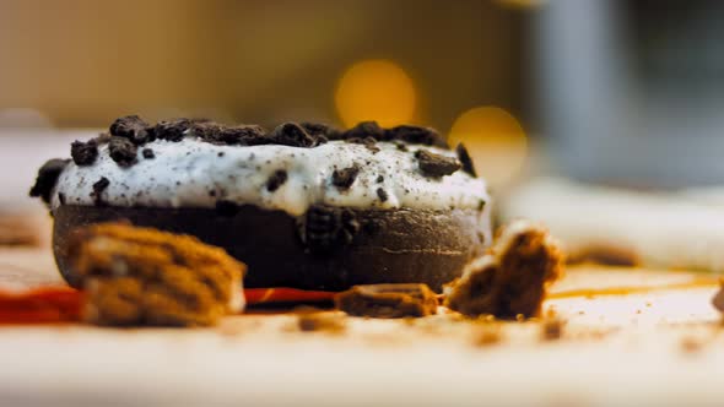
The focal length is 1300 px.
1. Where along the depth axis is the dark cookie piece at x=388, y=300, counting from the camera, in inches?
That's 9.4 in.
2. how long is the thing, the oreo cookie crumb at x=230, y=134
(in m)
Best guess, 0.014 m.
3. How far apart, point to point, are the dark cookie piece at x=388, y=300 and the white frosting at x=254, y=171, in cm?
Roughly 3.4 cm.
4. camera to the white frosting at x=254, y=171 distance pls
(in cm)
It's roughly 23.9 cm from the lens.
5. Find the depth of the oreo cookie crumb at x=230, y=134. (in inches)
Roughly 9.7 in.
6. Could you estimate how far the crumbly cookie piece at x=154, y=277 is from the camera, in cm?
Roughly 22.2 cm from the viewpoint.
